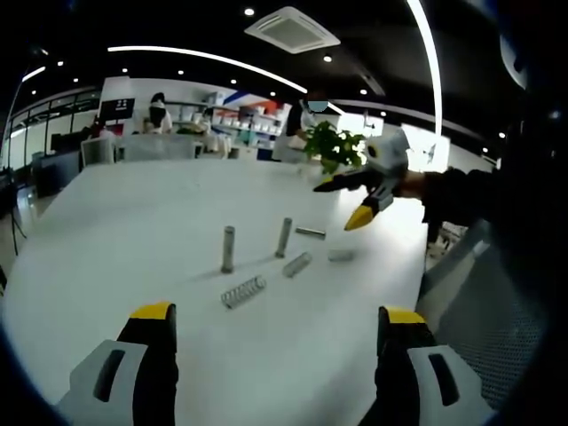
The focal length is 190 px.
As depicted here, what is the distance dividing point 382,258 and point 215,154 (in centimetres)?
291.6

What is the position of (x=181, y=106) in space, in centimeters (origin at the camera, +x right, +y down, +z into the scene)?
(-249.4, -281.9, 353.7)

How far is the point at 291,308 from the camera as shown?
0.608 ft

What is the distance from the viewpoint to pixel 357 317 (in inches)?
7.22

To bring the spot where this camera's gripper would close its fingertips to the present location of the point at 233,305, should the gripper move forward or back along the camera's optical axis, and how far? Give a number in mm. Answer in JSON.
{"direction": "forward", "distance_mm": 57}

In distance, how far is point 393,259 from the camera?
32.7cm

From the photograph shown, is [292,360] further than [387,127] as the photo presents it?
No

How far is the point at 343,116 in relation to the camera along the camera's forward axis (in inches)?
188.69

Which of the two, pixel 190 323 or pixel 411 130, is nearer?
pixel 190 323

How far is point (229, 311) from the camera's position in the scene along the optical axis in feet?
0.541

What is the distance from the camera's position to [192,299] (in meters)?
0.165

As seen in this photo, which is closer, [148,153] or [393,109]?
[148,153]

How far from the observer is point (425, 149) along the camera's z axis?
3343 mm

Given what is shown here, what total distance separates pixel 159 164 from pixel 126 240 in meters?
0.713

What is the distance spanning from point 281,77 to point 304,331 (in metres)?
5.154

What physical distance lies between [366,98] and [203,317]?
5.278 m

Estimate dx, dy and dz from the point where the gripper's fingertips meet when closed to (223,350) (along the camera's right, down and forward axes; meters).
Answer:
(-0.052, 0.049, 0.008)

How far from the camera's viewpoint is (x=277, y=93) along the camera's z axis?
4.604 m

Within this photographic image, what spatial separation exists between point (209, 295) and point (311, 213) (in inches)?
14.11

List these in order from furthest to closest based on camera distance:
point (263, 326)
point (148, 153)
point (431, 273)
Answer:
point (148, 153)
point (431, 273)
point (263, 326)

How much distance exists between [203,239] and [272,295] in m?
0.144

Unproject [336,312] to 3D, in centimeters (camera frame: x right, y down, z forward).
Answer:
(6.1, 10.4, 18.8)

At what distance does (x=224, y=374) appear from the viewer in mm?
102

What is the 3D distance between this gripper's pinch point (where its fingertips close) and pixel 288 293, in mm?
95

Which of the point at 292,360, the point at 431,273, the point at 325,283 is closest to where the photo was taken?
the point at 292,360

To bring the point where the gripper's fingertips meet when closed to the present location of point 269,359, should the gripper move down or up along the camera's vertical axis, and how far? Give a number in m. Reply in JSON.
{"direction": "down", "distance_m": 0.057}

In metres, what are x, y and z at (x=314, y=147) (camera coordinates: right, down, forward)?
(0.160, -0.361, 0.883)
